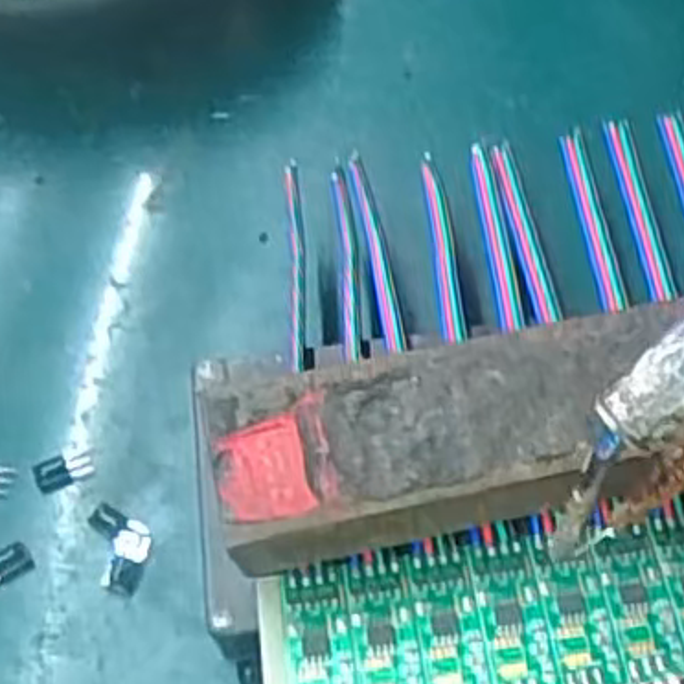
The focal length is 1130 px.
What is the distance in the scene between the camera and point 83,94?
11.94 inches

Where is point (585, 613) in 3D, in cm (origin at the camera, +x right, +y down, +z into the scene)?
(4.6, 5.1, 20.8)

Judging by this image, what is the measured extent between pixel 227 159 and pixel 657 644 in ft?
0.530

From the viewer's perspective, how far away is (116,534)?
23.9cm

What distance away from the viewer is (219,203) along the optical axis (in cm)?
28.6

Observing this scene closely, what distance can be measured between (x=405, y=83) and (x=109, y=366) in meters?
0.110

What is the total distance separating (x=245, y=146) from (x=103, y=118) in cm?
3.7

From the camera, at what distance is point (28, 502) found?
0.809ft

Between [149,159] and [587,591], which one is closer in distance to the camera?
[587,591]

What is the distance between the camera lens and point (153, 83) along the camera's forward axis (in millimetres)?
303

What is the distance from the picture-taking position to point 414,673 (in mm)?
204

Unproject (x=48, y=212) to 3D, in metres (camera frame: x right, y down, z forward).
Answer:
(-0.072, -0.032, 0.287)

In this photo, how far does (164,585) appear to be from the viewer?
0.775 feet

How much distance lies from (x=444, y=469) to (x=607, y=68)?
151 mm

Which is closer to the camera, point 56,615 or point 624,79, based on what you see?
point 56,615

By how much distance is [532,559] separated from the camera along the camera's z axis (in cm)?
21.6

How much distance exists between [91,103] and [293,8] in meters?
0.062

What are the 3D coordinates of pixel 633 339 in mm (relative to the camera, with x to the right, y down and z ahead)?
(57, -1, 216)

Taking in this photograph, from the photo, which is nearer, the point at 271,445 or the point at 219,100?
the point at 271,445

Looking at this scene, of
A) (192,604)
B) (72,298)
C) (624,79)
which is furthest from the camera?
(624,79)

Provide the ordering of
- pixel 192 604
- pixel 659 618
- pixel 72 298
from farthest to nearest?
1. pixel 72 298
2. pixel 192 604
3. pixel 659 618

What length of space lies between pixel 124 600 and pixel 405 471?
71 millimetres

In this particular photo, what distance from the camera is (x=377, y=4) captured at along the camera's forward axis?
12.47 inches
